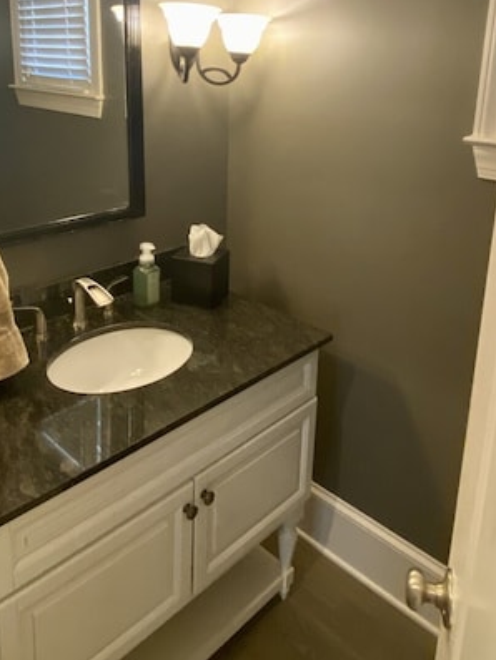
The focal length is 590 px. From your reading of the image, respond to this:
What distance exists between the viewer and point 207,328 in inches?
64.2

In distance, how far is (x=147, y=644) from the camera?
5.54ft

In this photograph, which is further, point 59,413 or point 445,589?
point 59,413

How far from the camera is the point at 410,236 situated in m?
1.58

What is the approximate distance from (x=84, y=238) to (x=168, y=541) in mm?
777

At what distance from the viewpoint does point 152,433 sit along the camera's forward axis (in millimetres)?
1232

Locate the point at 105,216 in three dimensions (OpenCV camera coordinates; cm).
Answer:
(-40, -33, 160)

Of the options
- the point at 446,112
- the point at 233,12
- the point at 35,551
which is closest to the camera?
the point at 35,551

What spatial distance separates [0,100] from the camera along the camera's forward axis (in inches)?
50.7

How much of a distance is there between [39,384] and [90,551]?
1.17 feet

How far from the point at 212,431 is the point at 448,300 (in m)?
0.69

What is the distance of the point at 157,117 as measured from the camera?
164 cm

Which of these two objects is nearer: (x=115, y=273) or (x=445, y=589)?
(x=445, y=589)

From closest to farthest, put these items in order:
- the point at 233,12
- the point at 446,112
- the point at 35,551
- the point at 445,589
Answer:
1. the point at 445,589
2. the point at 35,551
3. the point at 446,112
4. the point at 233,12

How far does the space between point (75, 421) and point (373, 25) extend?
1.21m

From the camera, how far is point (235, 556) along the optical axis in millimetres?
1656

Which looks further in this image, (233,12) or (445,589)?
(233,12)

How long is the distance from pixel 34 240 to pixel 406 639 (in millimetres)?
1511

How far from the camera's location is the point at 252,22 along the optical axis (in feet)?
4.86

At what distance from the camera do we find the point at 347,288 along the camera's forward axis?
1.76m

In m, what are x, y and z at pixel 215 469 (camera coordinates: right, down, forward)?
(-0.08, 0.30, 1.46)

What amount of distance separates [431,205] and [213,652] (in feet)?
4.27

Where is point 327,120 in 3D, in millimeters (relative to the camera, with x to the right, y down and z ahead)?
(229, -611, 1619)
